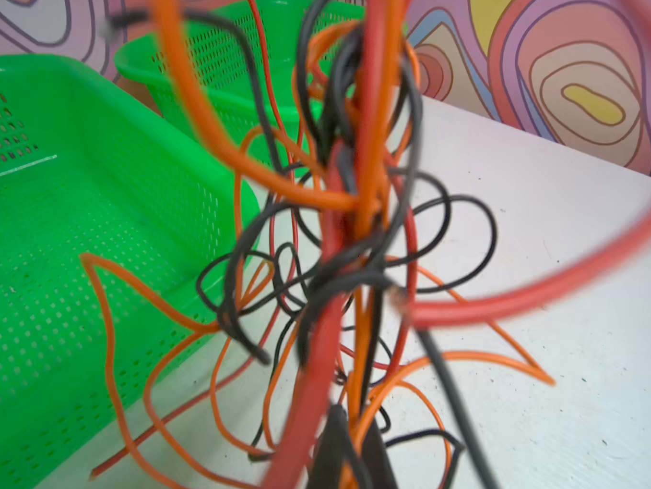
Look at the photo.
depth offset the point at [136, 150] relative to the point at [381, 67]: 237 mm
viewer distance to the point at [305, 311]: 69 mm
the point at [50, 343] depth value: 247 mm
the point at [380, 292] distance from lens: 73 mm
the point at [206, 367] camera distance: 241 mm
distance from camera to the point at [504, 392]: 230 mm
